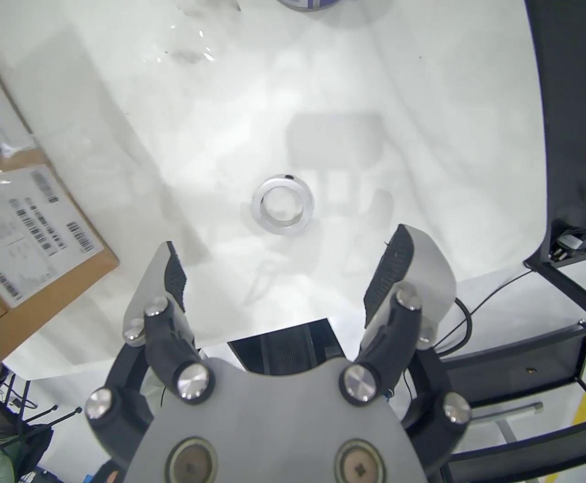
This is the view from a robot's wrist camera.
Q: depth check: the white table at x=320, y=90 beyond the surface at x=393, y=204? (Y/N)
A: N
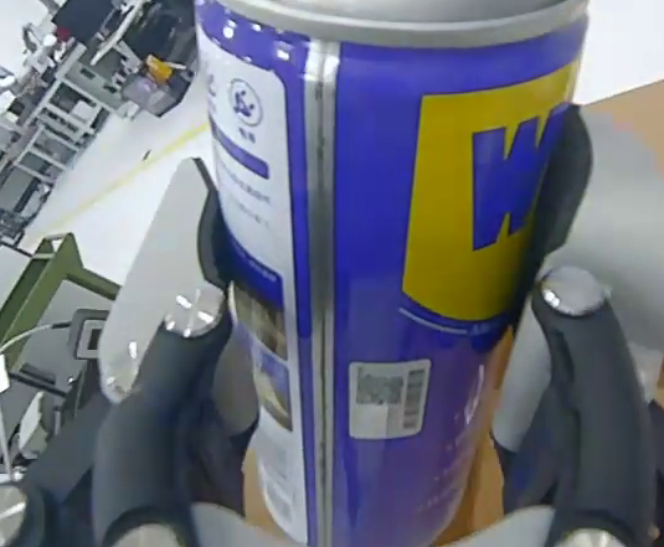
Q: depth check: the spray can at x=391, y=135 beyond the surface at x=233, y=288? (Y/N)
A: N
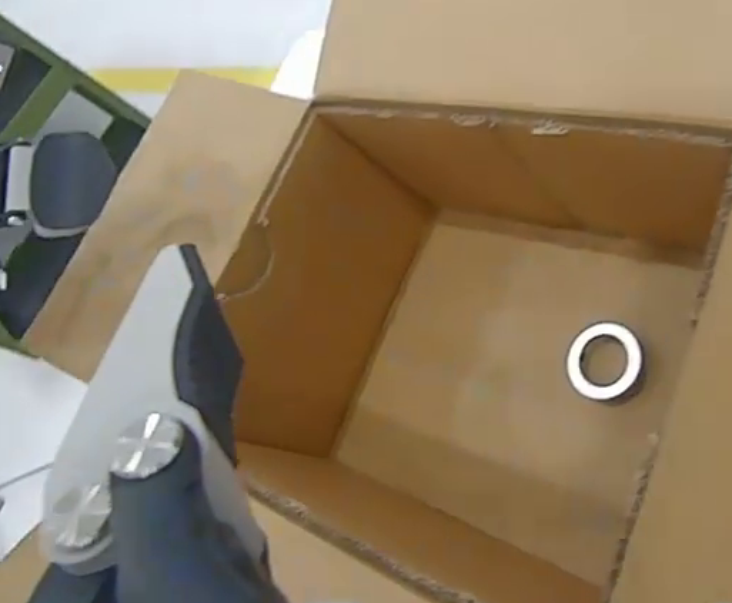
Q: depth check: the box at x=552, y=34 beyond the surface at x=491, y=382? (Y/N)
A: N
